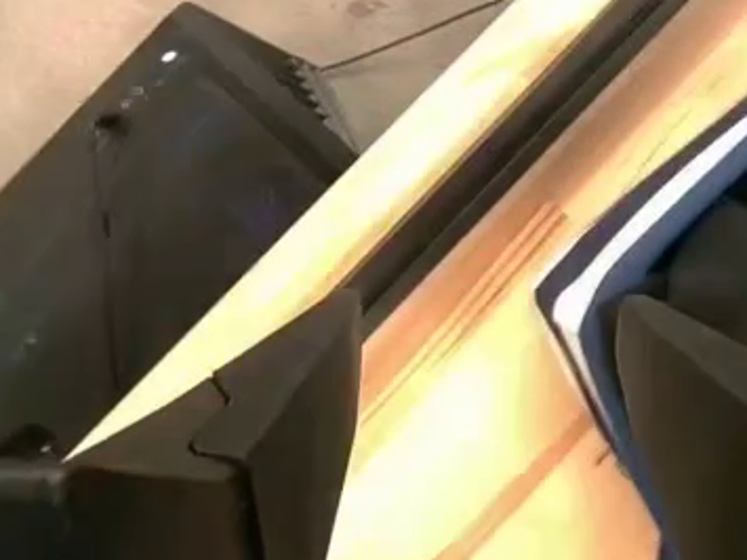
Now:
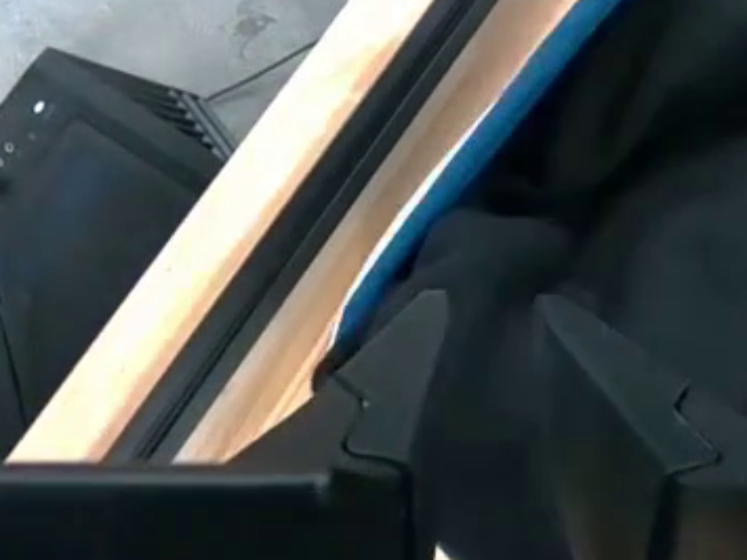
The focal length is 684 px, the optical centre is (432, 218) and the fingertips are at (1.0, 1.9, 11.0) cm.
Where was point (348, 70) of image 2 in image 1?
[519, 55]
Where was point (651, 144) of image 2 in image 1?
out of view
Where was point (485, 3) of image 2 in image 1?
[671, 6]
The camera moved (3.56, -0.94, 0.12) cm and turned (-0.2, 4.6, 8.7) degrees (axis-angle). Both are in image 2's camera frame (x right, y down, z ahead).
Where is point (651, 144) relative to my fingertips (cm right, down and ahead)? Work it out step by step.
Match in image 1: out of view, so can't triangulate
Estimated depth ≈ 16.6 cm
Right of the camera = (x − centre x) × depth ÷ focal length = (651 − 432) × 16.6 ÷ 684 = 5.3 cm
Down from the camera = (y − centre y) × depth ÷ focal length = (144 − 218) × 16.6 ÷ 684 = -1.8 cm
From the fingertips = (right, down, depth) − fingertips = (5.3, -1.8, 16.6) − (1.0, 1.9, 11.0) = (4.3, -3.7, 5.6) cm
Would closing now pinch that exact spot? no
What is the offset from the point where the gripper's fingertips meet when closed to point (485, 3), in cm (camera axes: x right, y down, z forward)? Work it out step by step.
Match in image 1: (671, 6)
Lens distortion: small
With the camera's turn undone = (671, 6) rotated by (0.2, -4.6, -8.7) degrees = (578, -21)
Shift in x = 578 − 485 = 93 px
Pixels from centre = 578 − 432 = 146 px
Depth = (focal length × move right − pixels from centre × move ahead) ÷ shift = (684 × 3.56 − 146 × 0.12) ÷ 93 = (2435.04 − 17.52) ÷ 93 = 2417.52 ÷ 93 = 26.0 cm
Right of the camera = (x − centre x) × depth ÷ focal length = (485 − 432) × 26.0 ÷ 684 = 2.0 cm
Down from the camera = (y − centre y) × depth ÷ focal length = (3 − 218) × 26.0 ÷ 684 = -8.2 cm
From the fingertips = (right, down, depth) − fingertips = (2.0, -8.2, 26.0) − (1.0, 1.9, 11.0) = (1.0, -10.1, 15.0) cm
Would closing now pinch that exact spot? no
